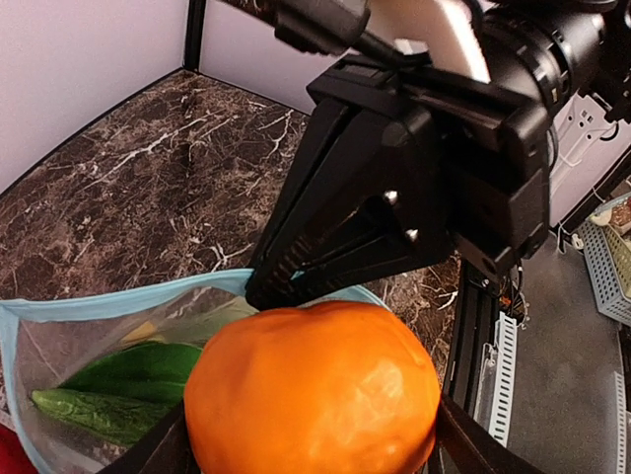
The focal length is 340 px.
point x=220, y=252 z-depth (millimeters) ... 432
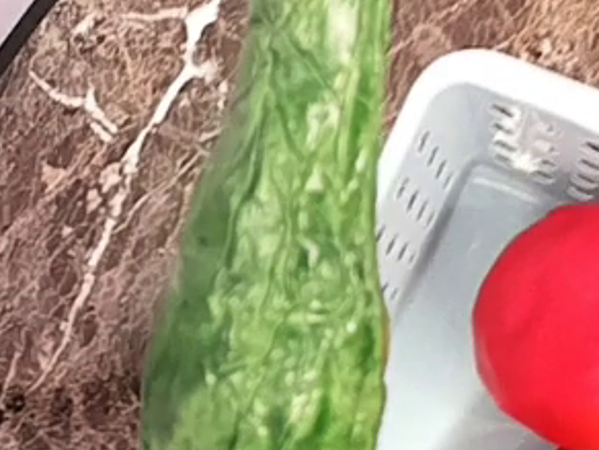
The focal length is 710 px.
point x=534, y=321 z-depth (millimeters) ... 190
